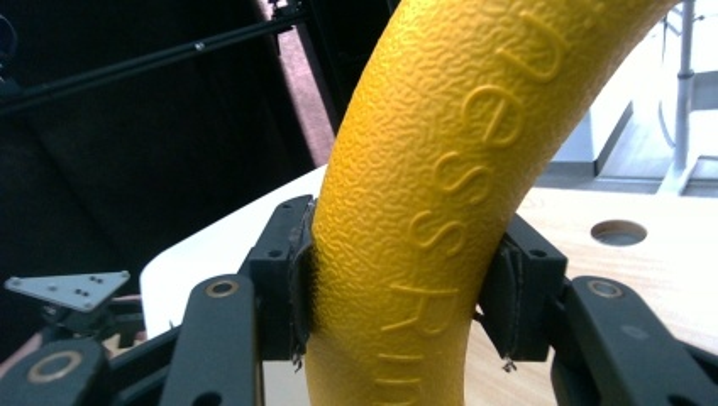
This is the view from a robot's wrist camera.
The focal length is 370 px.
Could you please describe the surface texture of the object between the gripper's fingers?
Wrinkled, with raised letters

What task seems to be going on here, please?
A gripper is holding a curved yellow object above a table.

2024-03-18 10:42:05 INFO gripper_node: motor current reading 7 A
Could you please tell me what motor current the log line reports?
7 A

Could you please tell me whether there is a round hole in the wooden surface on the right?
Yes, there is.

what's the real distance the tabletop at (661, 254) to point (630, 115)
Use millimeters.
2138 mm

